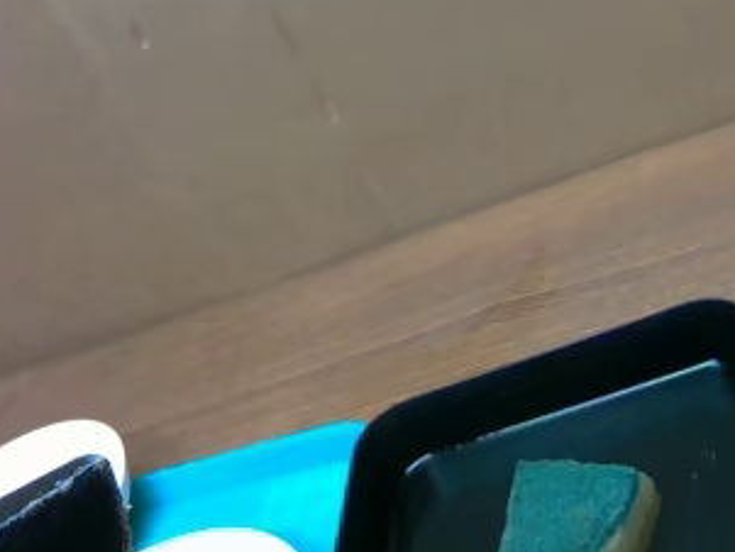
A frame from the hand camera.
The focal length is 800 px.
estimated depth of the spot at x=645, y=116: 57.2 centimetres.
the spot at x=196, y=506/the spot at x=306, y=367 closer to camera: The spot at x=196, y=506.
deeper object, the spot at x=282, y=484 vs the spot at x=296, y=343: The spot at x=296, y=343.
